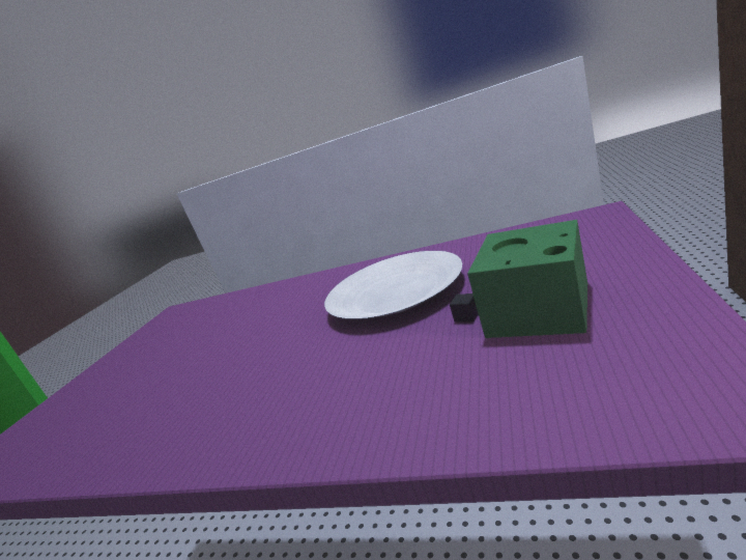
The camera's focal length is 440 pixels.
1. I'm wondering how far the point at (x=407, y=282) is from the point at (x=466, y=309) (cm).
17.9 cm
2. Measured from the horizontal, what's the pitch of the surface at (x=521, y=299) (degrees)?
90°
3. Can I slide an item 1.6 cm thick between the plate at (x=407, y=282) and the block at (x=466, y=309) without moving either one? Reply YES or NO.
YES
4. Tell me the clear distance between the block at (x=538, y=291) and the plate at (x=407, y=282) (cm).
5.7 cm
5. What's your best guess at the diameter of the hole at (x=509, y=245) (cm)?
3.8 cm
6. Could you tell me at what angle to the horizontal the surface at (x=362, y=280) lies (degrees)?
26°
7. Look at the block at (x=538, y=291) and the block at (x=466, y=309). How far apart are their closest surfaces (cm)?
1.7 cm
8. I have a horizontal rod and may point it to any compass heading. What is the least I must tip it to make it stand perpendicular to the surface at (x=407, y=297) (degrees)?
90°
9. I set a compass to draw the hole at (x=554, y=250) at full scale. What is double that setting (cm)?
2.3 cm
